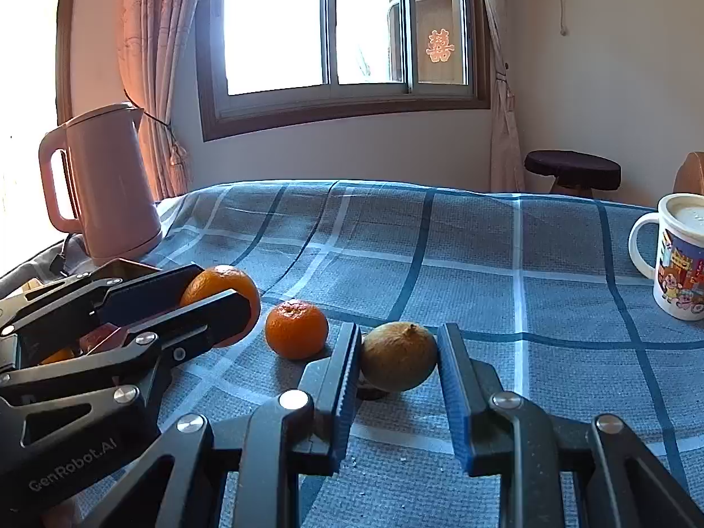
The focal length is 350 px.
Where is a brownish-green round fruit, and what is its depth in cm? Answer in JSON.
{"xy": [399, 356], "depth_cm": 10.8}
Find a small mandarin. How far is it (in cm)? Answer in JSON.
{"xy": [296, 328], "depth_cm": 23.0}
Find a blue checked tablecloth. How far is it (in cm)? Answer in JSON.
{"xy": [505, 250], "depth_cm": 35.7}
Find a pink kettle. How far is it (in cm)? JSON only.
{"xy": [104, 182], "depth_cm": 36.4}
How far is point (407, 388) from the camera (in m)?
0.11
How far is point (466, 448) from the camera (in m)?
0.07
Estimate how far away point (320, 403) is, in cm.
7.8
